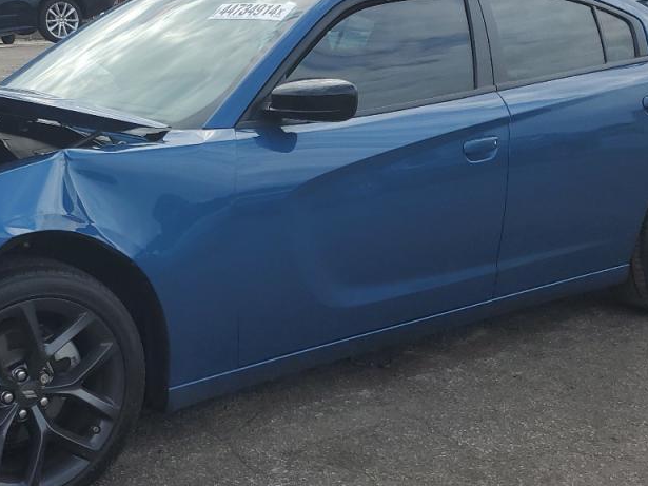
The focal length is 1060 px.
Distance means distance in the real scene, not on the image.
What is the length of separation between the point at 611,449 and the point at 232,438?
4.11 feet

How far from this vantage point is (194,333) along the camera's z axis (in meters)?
3.22

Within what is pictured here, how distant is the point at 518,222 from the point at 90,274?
1773mm

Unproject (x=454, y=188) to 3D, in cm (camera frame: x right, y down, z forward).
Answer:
(46, -19, 383)

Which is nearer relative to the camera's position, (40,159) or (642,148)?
(40,159)

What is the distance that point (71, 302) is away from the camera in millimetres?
2897

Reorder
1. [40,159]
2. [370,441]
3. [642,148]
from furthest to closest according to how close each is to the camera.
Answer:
[642,148] → [370,441] → [40,159]

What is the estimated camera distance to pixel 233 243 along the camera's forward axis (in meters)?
3.25

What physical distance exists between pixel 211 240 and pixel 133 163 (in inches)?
13.4

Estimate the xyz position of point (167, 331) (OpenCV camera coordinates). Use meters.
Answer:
(-0.47, 0.27, 3.15)

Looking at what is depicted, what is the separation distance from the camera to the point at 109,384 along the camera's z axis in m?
3.04

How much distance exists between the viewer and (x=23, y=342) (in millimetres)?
2856

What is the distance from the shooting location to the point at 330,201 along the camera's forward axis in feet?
11.4

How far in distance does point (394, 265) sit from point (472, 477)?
0.76 m

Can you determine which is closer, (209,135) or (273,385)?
(209,135)

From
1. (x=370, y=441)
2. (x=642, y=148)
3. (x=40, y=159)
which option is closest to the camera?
(x=40, y=159)

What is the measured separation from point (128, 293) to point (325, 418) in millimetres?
961

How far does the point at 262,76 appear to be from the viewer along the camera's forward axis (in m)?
3.46

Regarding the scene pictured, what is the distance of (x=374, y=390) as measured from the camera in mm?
4027

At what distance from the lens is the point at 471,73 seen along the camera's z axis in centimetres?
404

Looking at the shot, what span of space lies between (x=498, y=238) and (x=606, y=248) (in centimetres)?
73

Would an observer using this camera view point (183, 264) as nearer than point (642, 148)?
Yes

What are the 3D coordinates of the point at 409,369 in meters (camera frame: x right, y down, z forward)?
(0.33, 0.50, 4.26)
